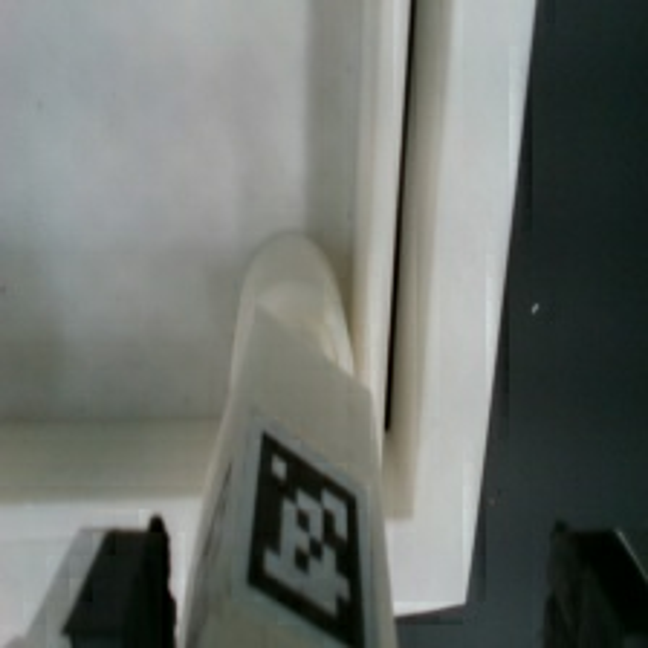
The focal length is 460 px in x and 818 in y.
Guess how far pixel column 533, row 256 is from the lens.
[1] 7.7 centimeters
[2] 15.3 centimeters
2
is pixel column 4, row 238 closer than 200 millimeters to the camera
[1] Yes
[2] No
1
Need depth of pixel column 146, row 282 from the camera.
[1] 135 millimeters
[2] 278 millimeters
1
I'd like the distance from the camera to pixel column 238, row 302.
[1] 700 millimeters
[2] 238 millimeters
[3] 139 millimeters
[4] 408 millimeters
3
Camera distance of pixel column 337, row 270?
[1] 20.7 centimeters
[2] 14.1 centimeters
2
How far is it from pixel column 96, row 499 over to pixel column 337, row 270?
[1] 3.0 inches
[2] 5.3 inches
1
